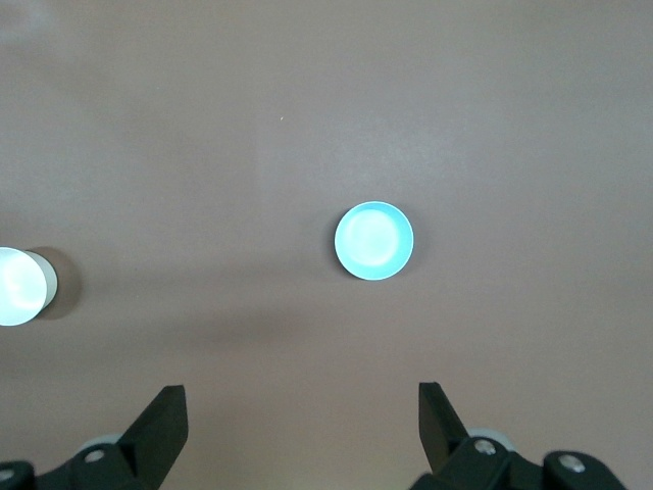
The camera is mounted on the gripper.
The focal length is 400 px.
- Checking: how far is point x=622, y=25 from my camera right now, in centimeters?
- Around 60 cm.
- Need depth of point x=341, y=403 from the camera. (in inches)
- Around 26 in.
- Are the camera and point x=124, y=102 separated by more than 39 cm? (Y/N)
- Y.
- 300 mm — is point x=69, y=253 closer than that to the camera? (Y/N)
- N.
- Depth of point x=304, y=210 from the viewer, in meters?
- Around 0.63 m.
